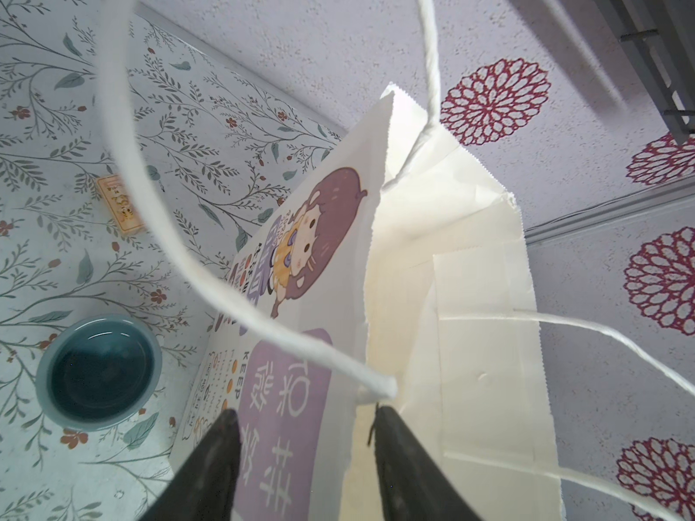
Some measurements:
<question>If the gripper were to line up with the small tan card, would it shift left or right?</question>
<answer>left</answer>
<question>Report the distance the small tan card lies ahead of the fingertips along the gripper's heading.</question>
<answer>242 mm</answer>
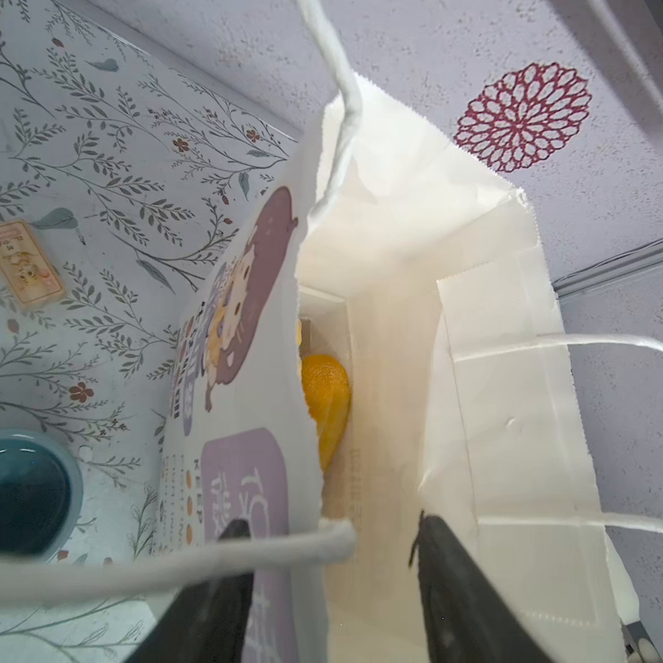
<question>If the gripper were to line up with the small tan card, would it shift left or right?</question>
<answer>left</answer>
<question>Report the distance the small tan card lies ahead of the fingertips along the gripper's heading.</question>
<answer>211 mm</answer>
